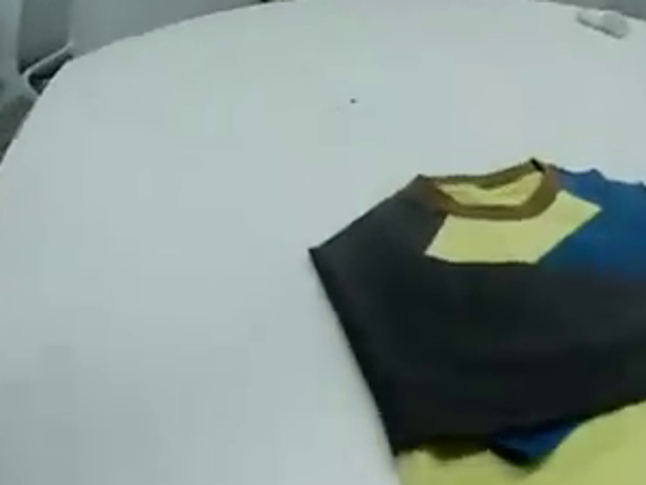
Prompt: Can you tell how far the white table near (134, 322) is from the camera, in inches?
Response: Maybe 11.7 inches.

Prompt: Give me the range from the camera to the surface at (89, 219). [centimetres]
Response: The depth is 39.3 centimetres.

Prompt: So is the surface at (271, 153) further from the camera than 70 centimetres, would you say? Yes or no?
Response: no

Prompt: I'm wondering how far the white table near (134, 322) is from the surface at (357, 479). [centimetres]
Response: It comes to 18.7 centimetres.

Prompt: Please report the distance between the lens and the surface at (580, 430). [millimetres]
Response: Looks like 206 millimetres.

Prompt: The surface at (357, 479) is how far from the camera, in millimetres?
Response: Estimated at 206 millimetres.

